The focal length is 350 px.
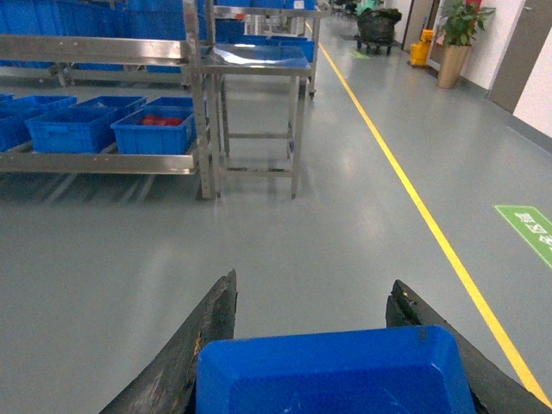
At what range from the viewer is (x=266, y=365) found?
2.29 inches

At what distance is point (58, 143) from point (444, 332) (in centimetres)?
214.7

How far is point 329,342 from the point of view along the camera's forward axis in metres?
0.06

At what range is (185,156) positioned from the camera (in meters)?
1.81

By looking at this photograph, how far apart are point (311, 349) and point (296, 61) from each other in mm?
1998

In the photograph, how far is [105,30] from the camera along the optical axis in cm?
188.4

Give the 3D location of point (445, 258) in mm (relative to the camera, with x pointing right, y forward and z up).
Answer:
(837, 1800, -222)

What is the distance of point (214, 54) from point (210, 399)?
2.14m

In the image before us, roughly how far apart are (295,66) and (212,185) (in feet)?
2.91

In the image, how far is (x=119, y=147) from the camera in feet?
5.86

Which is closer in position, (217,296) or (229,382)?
(229,382)

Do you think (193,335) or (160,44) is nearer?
(193,335)

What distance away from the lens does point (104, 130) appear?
1.94 m

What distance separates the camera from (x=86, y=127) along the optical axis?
5.768 ft

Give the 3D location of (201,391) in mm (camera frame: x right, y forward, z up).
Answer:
(-14, 61, -31)

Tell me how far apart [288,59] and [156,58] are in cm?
71.4

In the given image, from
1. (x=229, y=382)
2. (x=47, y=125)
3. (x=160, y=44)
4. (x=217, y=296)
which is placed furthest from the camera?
(x=47, y=125)

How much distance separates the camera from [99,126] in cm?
186.6

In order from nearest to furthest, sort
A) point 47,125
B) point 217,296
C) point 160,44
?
point 217,296 < point 160,44 < point 47,125

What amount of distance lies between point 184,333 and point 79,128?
6.611 feet

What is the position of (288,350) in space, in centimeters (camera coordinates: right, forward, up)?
(0.1, 6.1, -2.4)

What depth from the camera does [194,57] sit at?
1643mm

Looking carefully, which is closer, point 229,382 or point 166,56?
point 229,382
